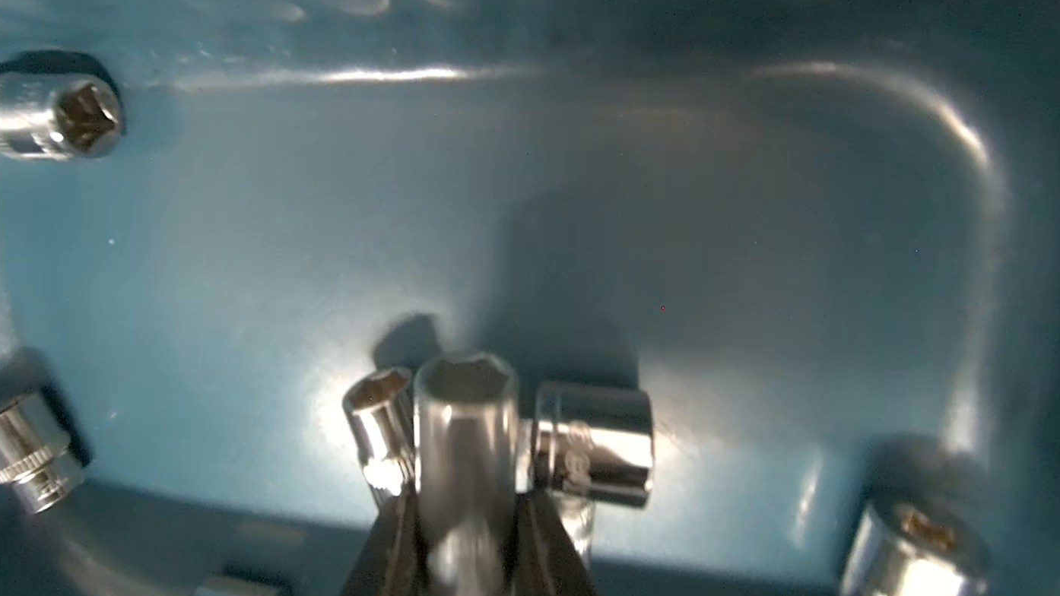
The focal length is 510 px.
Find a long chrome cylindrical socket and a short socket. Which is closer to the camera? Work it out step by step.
Long chrome cylindrical socket: pixel (467, 420), depth ≈ 7.5 cm
Short socket: pixel (20, 436), depth ≈ 12.9 cm
Compare the depths: 7.5 < 12.9
Closer: long chrome cylindrical socket
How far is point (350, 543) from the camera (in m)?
0.129
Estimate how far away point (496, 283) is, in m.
0.106
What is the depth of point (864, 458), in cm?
10.2
